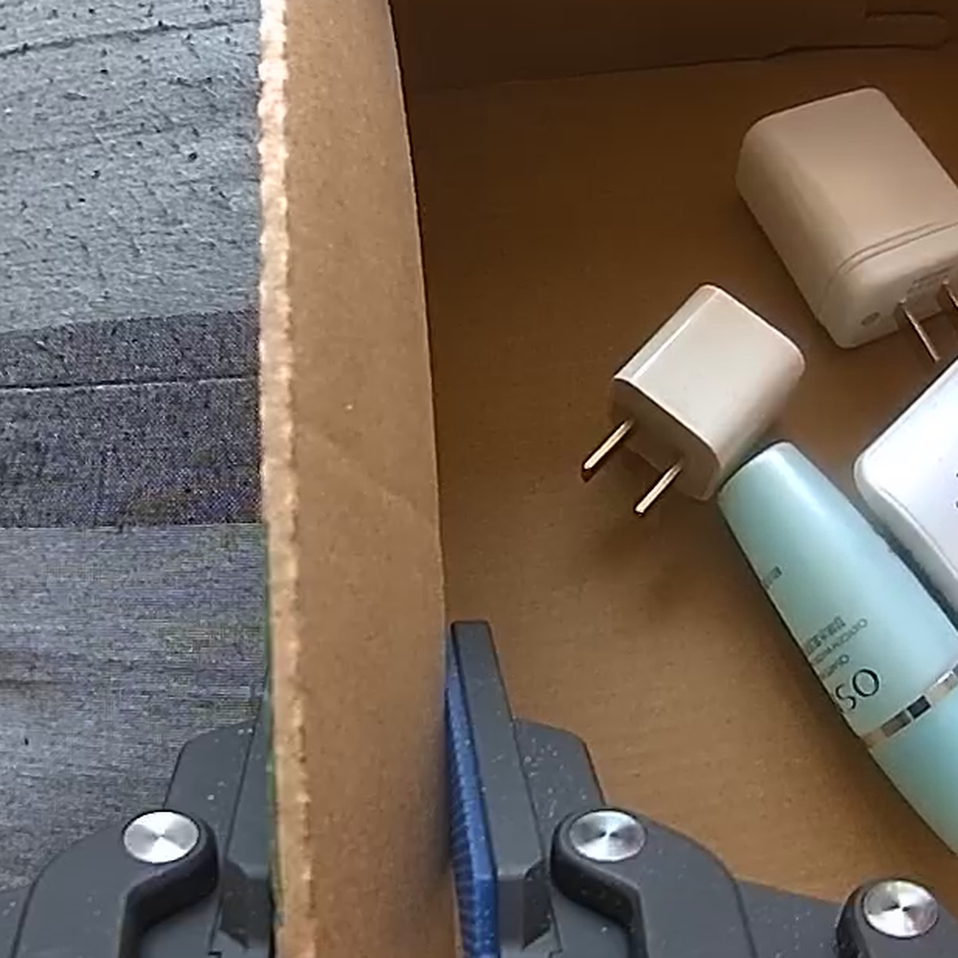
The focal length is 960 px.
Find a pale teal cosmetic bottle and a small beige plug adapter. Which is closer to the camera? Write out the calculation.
Pale teal cosmetic bottle: at (871, 656), depth ≈ 14.7 cm
Small beige plug adapter: at (701, 399), depth ≈ 17.0 cm
Compare the depths: 14.7 < 17.0
Closer to the camera: pale teal cosmetic bottle
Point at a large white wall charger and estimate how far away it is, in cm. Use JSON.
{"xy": [864, 221], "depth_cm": 17.8}
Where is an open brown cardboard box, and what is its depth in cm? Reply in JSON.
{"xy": [343, 298], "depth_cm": 10.7}
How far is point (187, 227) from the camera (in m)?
0.239
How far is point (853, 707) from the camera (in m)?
0.149
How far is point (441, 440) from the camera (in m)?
0.201
